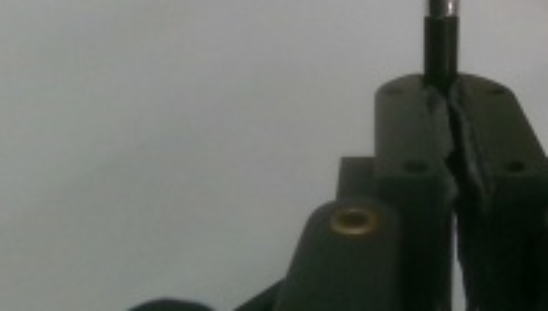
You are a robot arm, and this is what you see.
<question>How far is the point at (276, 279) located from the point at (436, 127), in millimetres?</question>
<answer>approx 94 millimetres</answer>
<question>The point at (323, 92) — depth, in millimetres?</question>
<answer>It's 198 millimetres away.</answer>
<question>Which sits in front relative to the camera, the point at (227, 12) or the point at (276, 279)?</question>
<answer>The point at (276, 279).</answer>
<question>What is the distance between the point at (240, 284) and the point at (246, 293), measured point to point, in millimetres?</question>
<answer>Estimated: 3 millimetres.</answer>
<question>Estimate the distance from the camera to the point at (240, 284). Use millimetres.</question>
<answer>174 millimetres from the camera.</answer>
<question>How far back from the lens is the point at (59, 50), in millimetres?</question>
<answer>About 209 millimetres from the camera.</answer>
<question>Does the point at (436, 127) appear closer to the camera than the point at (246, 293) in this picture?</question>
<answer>Yes</answer>
